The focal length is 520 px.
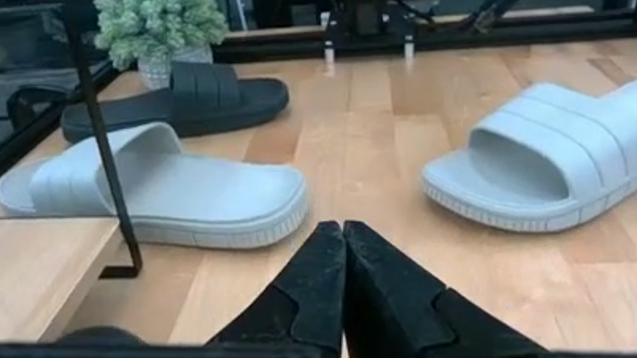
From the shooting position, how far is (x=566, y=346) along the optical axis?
27.1 cm

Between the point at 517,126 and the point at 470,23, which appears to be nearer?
the point at 517,126

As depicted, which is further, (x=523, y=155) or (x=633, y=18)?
(x=633, y=18)

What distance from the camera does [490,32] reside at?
708mm

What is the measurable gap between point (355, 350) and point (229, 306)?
0.779ft

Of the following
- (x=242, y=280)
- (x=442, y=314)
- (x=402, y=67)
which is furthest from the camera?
(x=402, y=67)

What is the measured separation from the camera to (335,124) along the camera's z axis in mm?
533

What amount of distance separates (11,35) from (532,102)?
399.3cm

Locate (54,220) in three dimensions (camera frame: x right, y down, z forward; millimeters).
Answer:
(-174, 27, 332)

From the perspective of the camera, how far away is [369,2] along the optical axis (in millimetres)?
682

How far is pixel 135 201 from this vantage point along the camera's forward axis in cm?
38.1

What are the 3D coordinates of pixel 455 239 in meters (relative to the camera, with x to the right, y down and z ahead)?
(0.092, 0.041, 0.355)

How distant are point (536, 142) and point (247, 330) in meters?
0.333

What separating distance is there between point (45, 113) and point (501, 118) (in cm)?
50.0

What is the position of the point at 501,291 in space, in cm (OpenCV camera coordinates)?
(10.6, 6.5, 30.7)

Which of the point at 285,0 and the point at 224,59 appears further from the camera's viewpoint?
the point at 285,0

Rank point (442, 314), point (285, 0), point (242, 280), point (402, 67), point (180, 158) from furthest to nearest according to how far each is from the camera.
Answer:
point (285, 0), point (402, 67), point (180, 158), point (242, 280), point (442, 314)

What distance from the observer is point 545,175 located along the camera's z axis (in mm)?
353

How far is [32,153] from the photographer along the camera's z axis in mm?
535

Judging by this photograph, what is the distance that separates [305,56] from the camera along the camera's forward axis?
2.425 feet

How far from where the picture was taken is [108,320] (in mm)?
312

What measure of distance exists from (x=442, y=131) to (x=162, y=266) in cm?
29.1

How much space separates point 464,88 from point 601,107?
23.3cm
